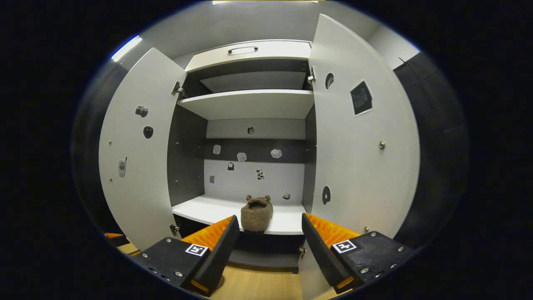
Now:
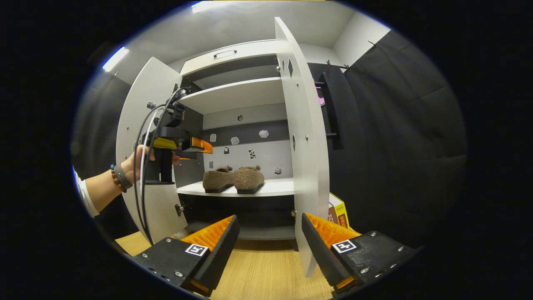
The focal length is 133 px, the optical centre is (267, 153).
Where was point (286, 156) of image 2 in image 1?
[298, 181]
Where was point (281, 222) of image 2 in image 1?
[284, 250]
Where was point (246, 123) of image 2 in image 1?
[257, 138]
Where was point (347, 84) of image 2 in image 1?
hidden
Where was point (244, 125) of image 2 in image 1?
[254, 139]
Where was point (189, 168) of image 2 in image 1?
[187, 184]
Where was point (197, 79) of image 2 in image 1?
[205, 78]
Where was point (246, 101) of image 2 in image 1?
[261, 112]
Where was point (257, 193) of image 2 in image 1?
[265, 230]
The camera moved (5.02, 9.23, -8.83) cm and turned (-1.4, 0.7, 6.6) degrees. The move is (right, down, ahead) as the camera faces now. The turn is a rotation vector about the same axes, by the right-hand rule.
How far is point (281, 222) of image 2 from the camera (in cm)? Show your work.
In image 1: (284, 250)
Lens distortion: too large to triangulate
Depth by eye ≈ 50.5 cm
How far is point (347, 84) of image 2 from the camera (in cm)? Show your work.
In image 1: hidden, so can't triangulate
Depth by eye ≈ 76.5 cm
